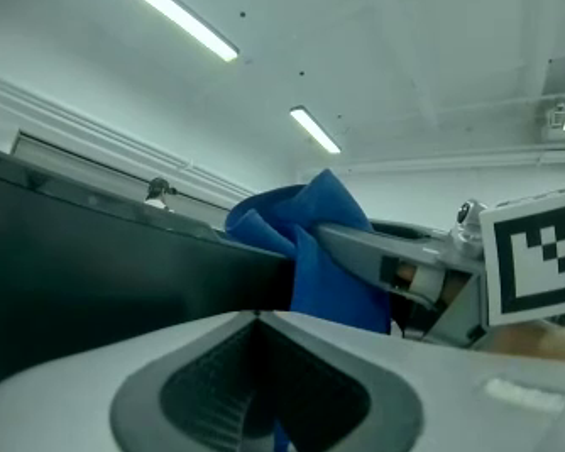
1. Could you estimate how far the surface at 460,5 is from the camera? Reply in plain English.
The depth of the surface at 460,5 is 61.3 in.
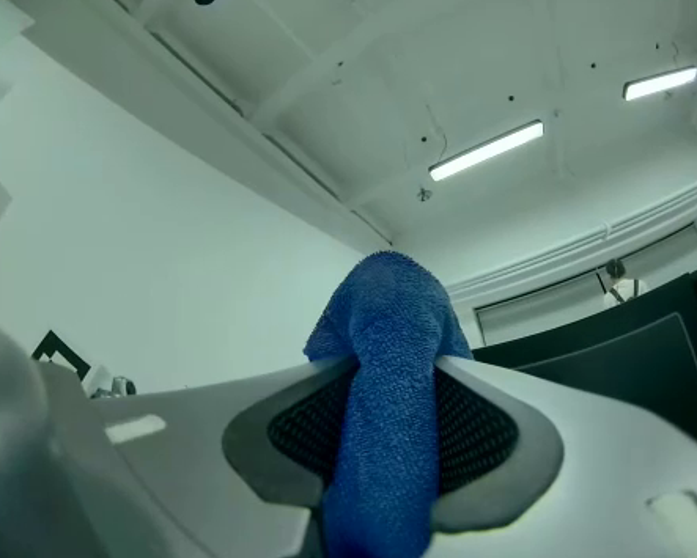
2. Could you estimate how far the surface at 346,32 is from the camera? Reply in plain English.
The depth of the surface at 346,32 is 52.8 in.
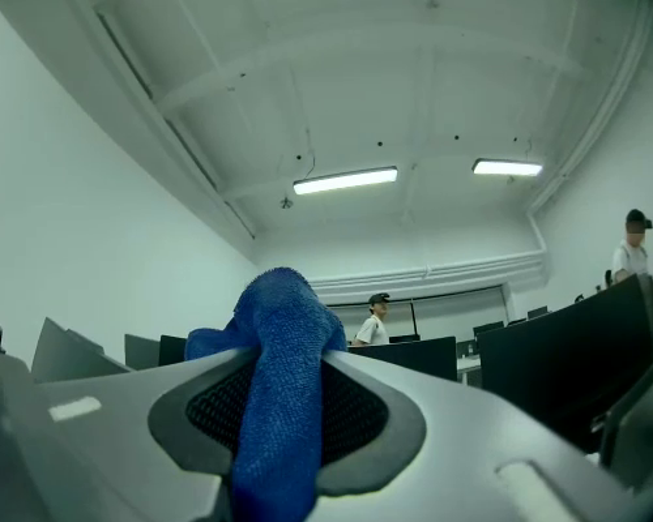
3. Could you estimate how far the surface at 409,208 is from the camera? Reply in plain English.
The depth of the surface at 409,208 is 127.3 in.
